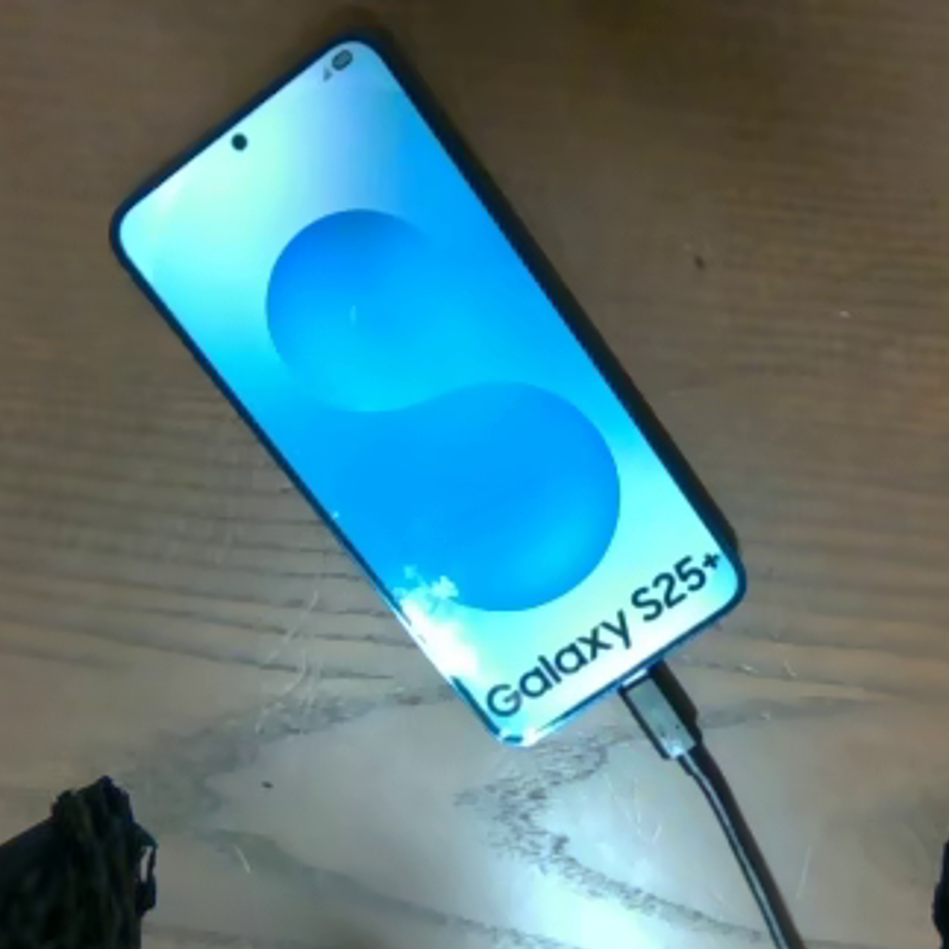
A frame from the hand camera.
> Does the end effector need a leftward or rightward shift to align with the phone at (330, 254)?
Left.
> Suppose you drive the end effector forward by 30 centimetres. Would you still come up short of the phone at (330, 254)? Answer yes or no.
no
